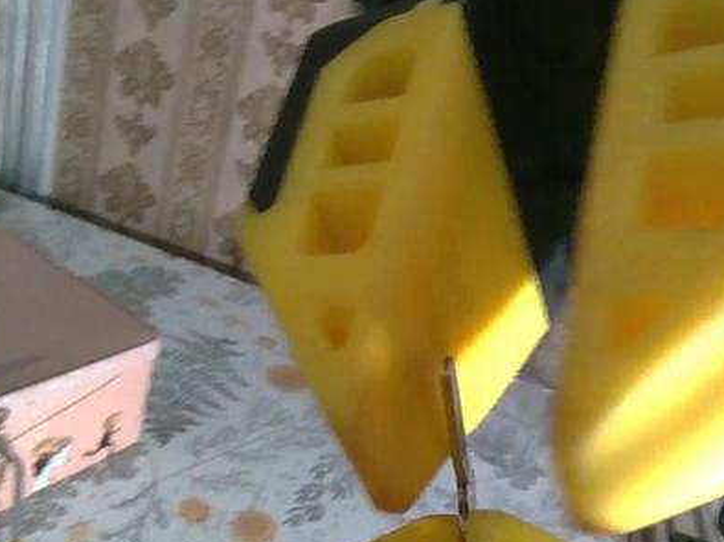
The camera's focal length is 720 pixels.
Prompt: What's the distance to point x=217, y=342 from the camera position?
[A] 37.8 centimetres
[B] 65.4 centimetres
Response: [B]

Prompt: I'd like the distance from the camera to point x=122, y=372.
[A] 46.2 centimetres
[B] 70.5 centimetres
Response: [A]

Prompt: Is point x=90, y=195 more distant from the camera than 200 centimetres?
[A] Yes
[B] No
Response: [B]

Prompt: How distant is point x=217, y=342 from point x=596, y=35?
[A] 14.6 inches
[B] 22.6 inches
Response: [B]

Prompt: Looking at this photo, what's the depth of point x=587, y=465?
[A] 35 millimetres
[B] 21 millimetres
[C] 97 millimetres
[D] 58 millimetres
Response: [D]

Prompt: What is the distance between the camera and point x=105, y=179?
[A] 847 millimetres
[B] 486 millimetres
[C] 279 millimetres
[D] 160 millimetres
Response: [A]

